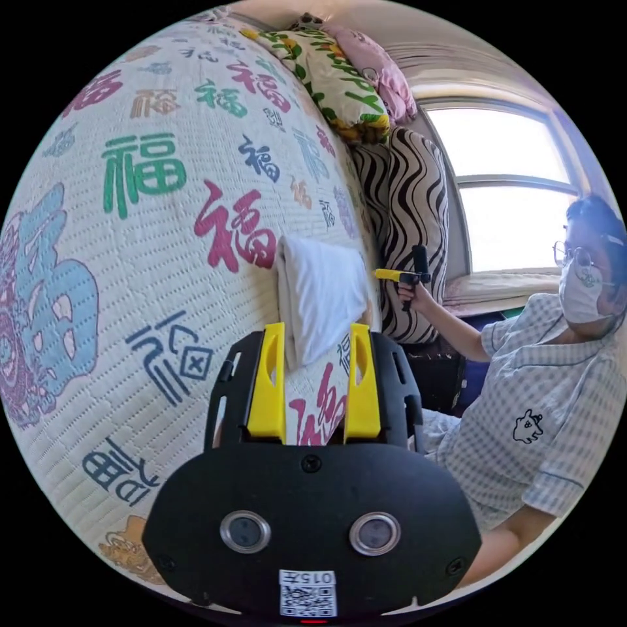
Which is closest to the camera between point (413, 394) and point (455, 413)? -> point (413, 394)
Can you tell if point (439, 247) is more than 10 inches away from the camera? -> yes
What is the distance between point (439, 247) and point (455, 413), measured point to point? In inches, please. Leave out the unit. -> 30.2
